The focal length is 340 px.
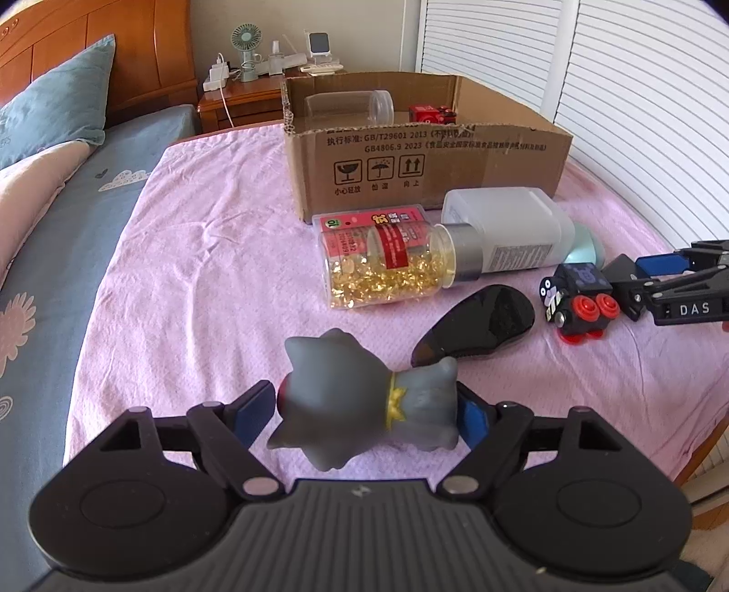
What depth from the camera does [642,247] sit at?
0.26 m

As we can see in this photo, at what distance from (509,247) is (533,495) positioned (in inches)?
6.97

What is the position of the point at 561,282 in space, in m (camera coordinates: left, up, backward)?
(-0.127, 0.015, -0.188)

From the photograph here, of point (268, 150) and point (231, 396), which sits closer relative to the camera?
point (231, 396)

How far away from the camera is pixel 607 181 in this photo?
1.610ft

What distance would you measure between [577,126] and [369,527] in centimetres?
75.6

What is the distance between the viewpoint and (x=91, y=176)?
526mm

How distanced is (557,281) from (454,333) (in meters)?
0.08

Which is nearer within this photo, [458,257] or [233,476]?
[233,476]

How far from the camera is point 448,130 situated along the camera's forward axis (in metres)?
0.22

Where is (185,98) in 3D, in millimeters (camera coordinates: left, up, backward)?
(545, 648, -808)

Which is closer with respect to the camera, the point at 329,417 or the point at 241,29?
the point at 329,417

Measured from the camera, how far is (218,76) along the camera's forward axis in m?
0.80

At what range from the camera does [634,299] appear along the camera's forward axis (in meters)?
0.17

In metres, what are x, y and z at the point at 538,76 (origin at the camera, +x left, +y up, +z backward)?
(-0.423, 0.545, -0.585)

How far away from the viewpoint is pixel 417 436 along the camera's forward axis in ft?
0.39

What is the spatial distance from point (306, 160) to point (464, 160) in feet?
0.40

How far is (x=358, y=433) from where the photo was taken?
0.12m

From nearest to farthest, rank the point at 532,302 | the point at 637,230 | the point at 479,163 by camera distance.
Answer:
the point at 532,302
the point at 479,163
the point at 637,230

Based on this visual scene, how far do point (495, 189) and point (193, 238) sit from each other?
0.776ft

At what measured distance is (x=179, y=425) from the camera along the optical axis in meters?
0.08

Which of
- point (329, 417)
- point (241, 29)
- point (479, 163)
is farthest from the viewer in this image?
point (241, 29)

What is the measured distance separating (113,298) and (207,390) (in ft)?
0.40
